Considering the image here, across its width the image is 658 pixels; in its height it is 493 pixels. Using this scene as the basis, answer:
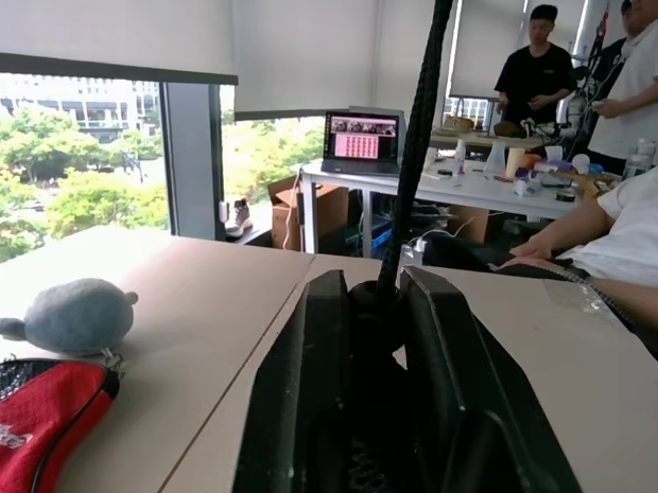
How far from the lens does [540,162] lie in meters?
1.369

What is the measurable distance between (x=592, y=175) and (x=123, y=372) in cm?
145.4

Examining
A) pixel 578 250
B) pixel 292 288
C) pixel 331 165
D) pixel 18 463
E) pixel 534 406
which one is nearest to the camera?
pixel 534 406

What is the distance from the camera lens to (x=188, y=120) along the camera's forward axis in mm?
925

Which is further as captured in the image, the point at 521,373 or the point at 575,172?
the point at 575,172

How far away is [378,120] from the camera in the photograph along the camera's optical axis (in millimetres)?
1130

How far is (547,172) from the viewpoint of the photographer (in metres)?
1.329

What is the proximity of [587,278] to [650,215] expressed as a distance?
18.8 cm

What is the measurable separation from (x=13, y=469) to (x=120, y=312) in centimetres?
13.5

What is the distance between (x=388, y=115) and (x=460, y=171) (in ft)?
0.899

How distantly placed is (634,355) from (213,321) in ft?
1.405

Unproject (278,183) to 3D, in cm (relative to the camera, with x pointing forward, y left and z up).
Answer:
(111.1, 13.3, 16.5)

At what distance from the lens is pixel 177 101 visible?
91.5 cm

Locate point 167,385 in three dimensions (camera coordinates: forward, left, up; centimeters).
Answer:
(32.9, 12.8, -11.0)

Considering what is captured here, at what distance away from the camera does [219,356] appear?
14.56 inches

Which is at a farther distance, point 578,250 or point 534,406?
point 578,250

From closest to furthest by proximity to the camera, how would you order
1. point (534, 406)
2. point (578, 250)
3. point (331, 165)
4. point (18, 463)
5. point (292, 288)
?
point (534, 406) → point (18, 463) → point (292, 288) → point (578, 250) → point (331, 165)

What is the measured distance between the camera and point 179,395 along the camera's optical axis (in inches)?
12.65

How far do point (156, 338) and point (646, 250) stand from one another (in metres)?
0.834

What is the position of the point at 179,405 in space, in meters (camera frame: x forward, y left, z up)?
(0.313, 0.112, -0.120)

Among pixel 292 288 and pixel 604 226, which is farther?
pixel 604 226

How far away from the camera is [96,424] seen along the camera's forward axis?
0.287 m

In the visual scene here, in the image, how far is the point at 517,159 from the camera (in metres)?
1.297
